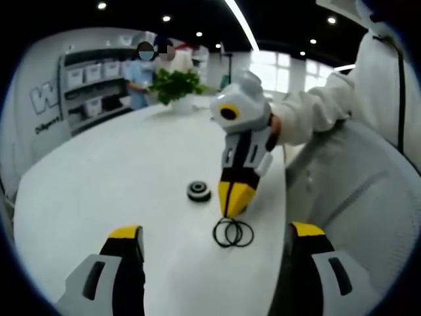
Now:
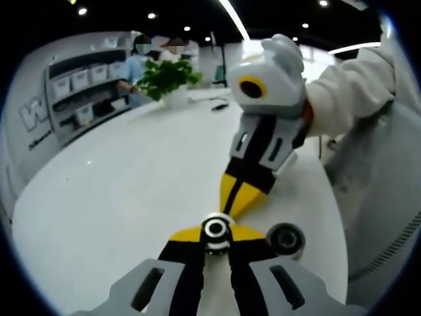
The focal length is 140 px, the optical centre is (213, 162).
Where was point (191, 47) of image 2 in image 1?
[201, 52]
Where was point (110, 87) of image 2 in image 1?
[119, 83]
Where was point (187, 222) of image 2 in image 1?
[183, 186]
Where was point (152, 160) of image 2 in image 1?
[162, 152]
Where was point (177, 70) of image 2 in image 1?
[186, 81]
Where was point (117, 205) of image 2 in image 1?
[137, 176]
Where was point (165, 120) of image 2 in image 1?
[172, 123]
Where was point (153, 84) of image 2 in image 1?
[164, 91]
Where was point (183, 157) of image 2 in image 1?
[184, 152]
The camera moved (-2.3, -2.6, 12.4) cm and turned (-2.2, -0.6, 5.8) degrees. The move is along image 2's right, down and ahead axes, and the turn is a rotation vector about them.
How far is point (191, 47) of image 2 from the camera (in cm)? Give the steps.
Same point in image 1: (201, 52)
Lens distortion: too large to triangulate
Depth by eye ≈ 314.3 cm
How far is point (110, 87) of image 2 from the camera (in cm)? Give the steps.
Same point in image 1: (119, 83)
Lens distortion: too large to triangulate
Depth by eye ≈ 176.1 cm
